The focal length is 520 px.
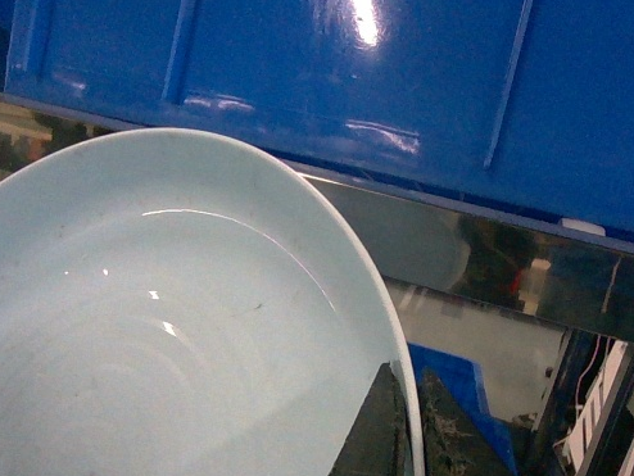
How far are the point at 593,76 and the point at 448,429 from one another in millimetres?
222

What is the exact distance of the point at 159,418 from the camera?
4.87 inches

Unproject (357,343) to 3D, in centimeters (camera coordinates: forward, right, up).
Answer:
(9.9, 0.8, -2.1)

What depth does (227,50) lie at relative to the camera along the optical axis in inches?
11.95

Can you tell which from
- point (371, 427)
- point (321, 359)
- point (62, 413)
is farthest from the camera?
point (62, 413)

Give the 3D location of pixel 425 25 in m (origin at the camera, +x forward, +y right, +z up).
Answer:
(0.265, 0.056, 0.109)

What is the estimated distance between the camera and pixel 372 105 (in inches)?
10.76

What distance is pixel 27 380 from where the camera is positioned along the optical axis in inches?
5.66

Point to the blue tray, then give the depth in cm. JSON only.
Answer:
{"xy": [362, 62], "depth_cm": 27.6}

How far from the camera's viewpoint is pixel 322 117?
28.3 cm

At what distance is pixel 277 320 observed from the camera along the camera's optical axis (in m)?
0.123

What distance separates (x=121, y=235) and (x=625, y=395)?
0.922m

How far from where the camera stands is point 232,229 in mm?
136

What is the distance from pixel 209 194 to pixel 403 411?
8.1cm

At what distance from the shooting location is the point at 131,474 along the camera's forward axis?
0.121 metres

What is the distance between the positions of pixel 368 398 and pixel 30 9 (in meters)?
0.361

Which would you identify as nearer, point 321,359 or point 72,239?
point 321,359

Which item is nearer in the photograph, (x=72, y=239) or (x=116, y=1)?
(x=72, y=239)
